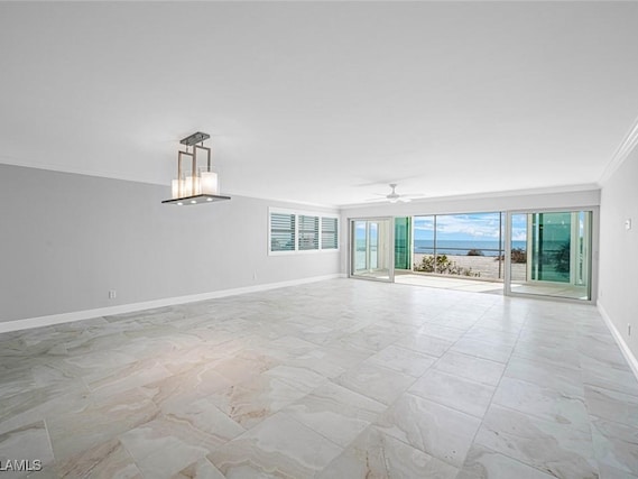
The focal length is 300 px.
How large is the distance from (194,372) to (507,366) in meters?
3.22

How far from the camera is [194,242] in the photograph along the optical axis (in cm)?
623

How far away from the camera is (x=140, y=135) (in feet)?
10.7

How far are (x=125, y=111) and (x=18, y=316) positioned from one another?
147 inches

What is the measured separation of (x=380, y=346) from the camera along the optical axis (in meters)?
3.71

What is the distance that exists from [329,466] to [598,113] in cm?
355

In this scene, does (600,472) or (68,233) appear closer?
(600,472)

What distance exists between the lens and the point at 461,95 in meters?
2.32

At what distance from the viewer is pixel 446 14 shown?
149cm

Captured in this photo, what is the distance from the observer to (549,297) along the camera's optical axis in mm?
6376

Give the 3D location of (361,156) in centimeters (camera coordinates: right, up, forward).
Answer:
(57, 111, 402)

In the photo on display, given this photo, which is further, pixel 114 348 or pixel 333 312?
pixel 333 312

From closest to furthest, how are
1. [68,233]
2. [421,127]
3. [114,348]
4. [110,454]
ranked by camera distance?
[110,454]
[421,127]
[114,348]
[68,233]

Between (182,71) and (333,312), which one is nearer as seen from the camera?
(182,71)

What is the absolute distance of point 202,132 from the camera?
3159 mm

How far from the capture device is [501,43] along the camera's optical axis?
5.58 feet

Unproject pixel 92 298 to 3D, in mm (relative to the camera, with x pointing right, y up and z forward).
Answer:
(-3680, -965, 4952)

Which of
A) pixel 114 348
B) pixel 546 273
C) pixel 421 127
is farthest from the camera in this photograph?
pixel 546 273

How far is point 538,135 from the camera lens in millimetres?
3160

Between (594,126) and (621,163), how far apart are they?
170 cm

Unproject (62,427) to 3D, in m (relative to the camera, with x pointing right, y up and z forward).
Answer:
(-1.81, -1.33, 2.16)

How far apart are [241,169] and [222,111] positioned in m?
2.15

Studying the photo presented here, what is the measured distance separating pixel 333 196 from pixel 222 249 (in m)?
3.03
